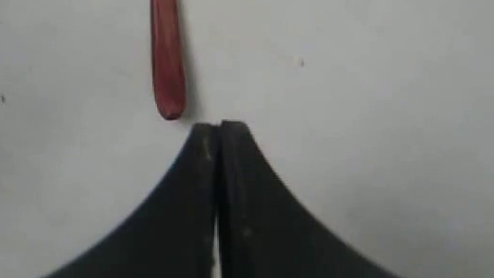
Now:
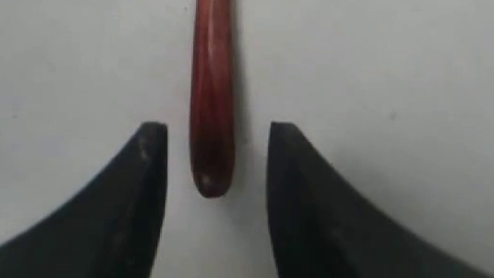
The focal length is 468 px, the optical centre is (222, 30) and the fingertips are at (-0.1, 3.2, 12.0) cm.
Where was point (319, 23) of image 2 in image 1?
out of view
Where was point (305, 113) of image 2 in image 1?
[237, 64]
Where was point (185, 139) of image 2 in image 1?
[149, 80]
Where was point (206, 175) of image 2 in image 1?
[165, 105]
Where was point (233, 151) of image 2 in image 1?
[184, 86]
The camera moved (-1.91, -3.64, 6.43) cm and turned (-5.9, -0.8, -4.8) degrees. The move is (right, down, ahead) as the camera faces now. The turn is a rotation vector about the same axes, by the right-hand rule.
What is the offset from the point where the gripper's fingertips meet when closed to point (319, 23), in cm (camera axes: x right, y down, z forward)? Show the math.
Same point in image 1: out of view, so can't triangulate
Depth ≈ 16.3 cm
Right of the camera = (x - centre x) × depth / focal length = (319 - 222) × 16.3 / 468 = 3.4 cm
Down from the camera = (y - centre y) × depth / focal length = (23 - 30) × 16.3 / 468 = -0.2 cm
Offset = (right, down, depth) - fingertips = (3.4, -0.2, 16.3) - (-0.1, 3.2, 12.0) = (3.5, -3.4, 4.3) cm
Between the fingers? no
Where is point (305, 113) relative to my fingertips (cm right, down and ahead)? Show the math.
Same point in image 1: (237, 64)
Lens distortion: small
With the camera's turn undone = (237, 64) rotated by (5.9, 0.8, 4.8) degrees = (243, 17)
Shift in y = 17 - 113 = -96 px
Pixels from centre = 17 - 30 = -13 px
Depth = (focal length × move down - pixels from centre × move ahead) / shift = (468 × (-3.64) - (-13) × 6.43) / (-96) = (-1703.52 - (-83.59)) / (-96) = -1619.93 / (-96) = 16.9 cm
Right of the camera = (x - centre x) × depth / focal length = (305 - 222) × 16.9 / 468 = 3.0 cm
Down from the camera = (y - centre y) × depth / focal length = (113 - 30) × 16.9 / 468 = 3.0 cm
Offset = (right, down, depth) - fingertips = (3.0, 3.0, 16.9) - (-0.1, 3.2, 12.0) = (3.1, -0.2, 4.9) cm
Between the fingers? no
